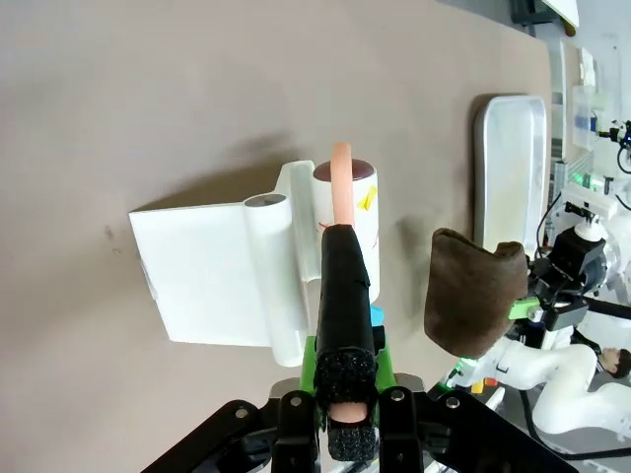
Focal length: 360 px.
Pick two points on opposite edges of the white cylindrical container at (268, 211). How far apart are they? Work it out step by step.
Real size ≈ 2.5 cm
Opposite edges: (257, 283), (300, 277)
Apparent size = √((300 - 257)² + (283 - 277)²) = 43 px
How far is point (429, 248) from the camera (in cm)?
44.3
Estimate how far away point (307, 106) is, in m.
0.279
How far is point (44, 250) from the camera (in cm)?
18.2
